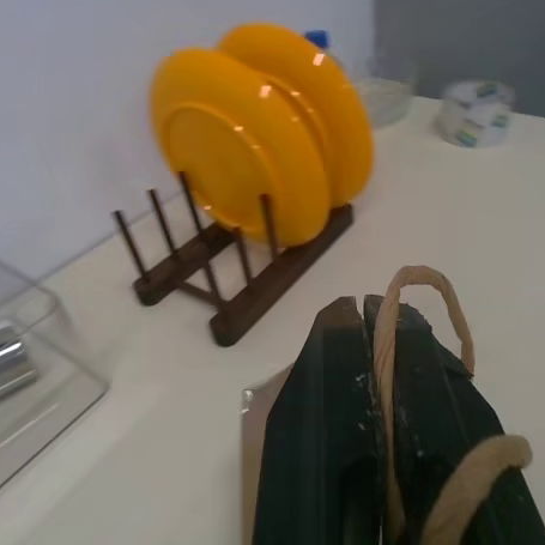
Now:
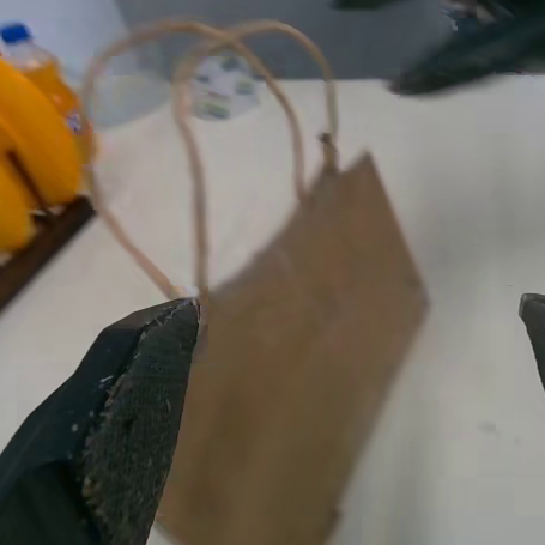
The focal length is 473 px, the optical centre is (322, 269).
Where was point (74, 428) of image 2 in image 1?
on the gripper
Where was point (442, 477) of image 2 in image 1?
out of view
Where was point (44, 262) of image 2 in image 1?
[311, 262]
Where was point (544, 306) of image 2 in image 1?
on the gripper
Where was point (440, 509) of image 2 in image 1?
out of view
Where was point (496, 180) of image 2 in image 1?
out of view
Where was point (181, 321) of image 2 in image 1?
on the gripper
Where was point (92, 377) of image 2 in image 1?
on the gripper
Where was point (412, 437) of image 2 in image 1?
out of view
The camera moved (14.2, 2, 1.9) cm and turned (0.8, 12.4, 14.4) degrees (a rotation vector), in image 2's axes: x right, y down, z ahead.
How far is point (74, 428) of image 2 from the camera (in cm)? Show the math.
Same point in image 1: it moves with the camera, so can't triangulate
Depth ≈ 5.9 cm
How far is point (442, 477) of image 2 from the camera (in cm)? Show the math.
Same point in image 1: out of view, so can't triangulate
Depth ≈ 23.6 cm
